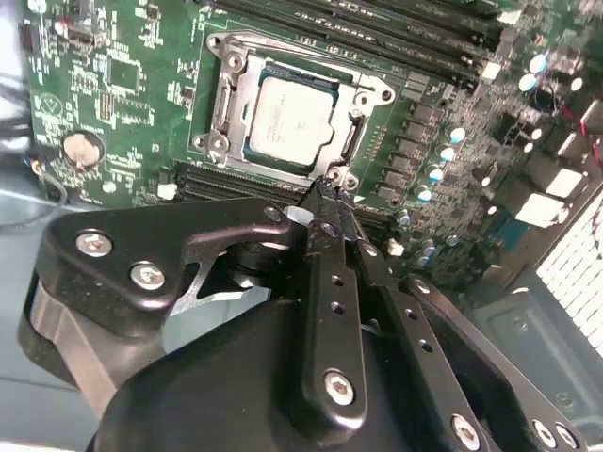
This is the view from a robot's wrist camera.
measured distance point column 441, row 437 to the cpu cover at column 227, row 103 ... 7 in
the cpu cover at column 227, row 103 depth from viewpoint ... 8 in
point column 31, row 31 observed depth ... 7 in
point column 153, row 278 camera range ... 3 in
point column 593, row 335 farther than point column 241, row 397 by ... 5 in
camera range to point column 439, row 309 ... 4 in
point column 441, row 437 vs point column 461, row 20 farther ... Point column 461, row 20
